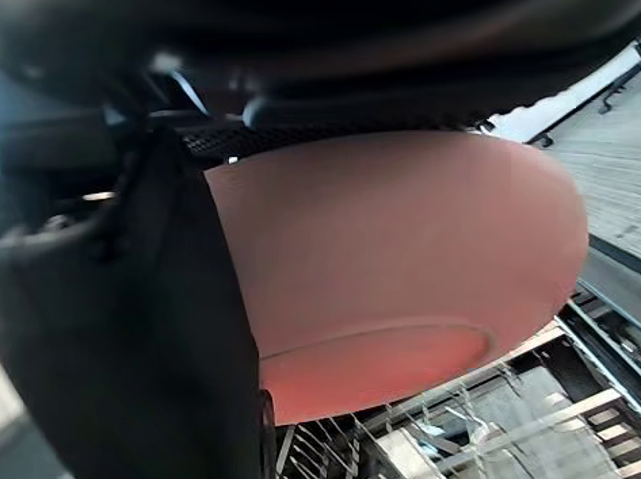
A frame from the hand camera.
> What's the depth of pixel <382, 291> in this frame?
0.096 metres
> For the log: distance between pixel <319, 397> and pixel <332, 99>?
0.119 metres
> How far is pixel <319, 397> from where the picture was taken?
0.149 metres
